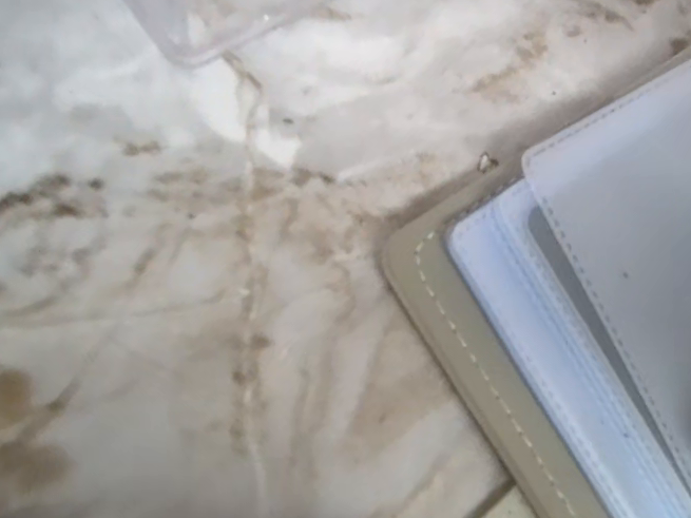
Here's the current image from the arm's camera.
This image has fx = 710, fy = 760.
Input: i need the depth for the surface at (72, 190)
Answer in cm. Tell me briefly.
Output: Somewhere near 10.5 centimeters.
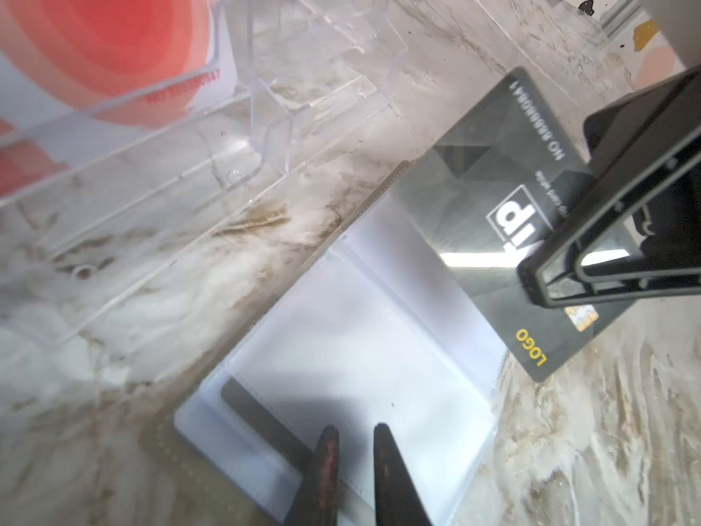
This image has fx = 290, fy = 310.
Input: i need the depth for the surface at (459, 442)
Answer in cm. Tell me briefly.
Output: Somewhere near 11.5 centimeters.
